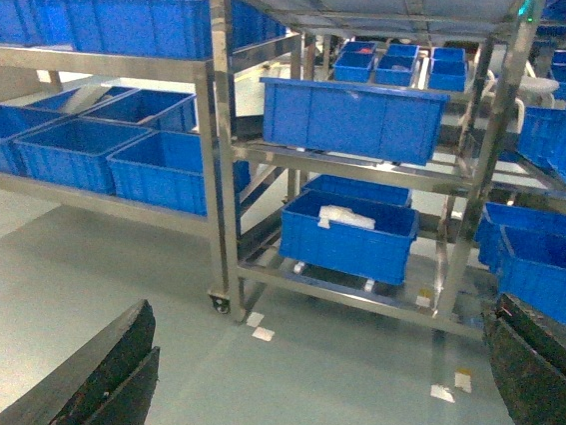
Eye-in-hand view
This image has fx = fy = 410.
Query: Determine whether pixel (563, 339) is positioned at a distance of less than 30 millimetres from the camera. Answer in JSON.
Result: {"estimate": false}
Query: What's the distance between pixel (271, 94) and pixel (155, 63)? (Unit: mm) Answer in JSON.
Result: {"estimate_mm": 320}
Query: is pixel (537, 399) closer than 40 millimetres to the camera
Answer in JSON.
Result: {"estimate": false}
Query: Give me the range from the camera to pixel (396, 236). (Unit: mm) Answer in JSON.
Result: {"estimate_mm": 1204}
